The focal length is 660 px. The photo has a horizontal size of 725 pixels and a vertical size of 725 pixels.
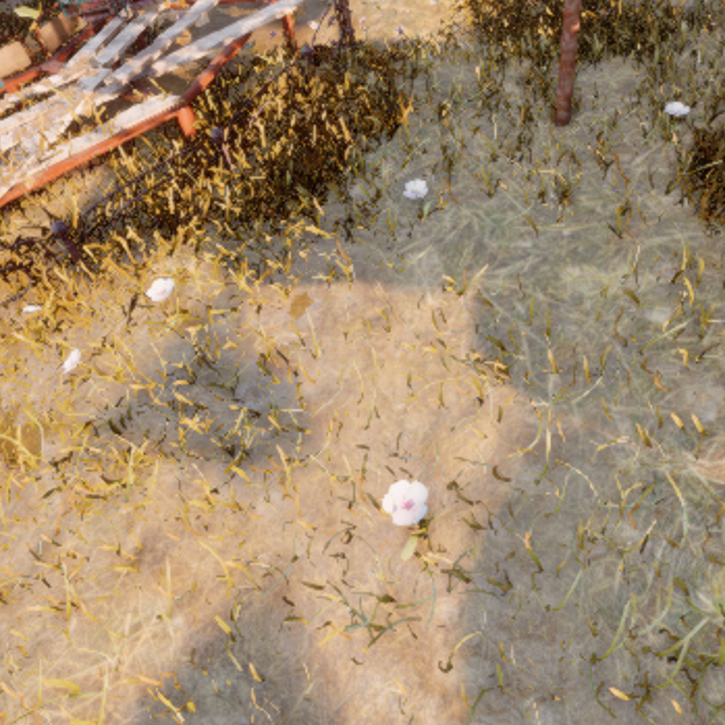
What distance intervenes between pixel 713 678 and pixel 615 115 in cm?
512

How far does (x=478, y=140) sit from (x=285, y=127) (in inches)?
90.1

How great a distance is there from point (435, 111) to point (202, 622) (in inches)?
226

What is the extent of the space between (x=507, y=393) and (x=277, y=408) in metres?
1.87

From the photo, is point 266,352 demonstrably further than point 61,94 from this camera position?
No

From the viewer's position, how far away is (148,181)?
7845mm

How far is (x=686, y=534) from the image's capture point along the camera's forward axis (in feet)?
14.3

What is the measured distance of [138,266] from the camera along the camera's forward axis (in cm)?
704

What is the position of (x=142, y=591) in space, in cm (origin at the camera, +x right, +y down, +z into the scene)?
(-153, 157, 498)

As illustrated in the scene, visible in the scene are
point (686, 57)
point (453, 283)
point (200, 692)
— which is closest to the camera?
point (200, 692)

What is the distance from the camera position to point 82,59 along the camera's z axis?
907cm

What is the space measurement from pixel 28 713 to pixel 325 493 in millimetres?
2247

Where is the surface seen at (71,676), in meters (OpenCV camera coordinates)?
(-1.89, 2.03, 4.74)

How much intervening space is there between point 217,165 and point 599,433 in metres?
5.61

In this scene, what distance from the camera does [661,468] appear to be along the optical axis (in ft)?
15.5

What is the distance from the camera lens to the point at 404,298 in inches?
240

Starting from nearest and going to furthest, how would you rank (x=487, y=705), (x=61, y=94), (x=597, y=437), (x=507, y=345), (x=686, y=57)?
(x=487, y=705) < (x=597, y=437) < (x=507, y=345) < (x=686, y=57) < (x=61, y=94)

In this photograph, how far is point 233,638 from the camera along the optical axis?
4721 mm

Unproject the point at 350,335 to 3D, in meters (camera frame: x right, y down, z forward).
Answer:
(-0.10, -0.26, 5.95)

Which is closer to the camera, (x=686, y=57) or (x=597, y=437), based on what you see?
(x=597, y=437)

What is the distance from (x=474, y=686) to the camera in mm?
4384

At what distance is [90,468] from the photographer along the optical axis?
541cm
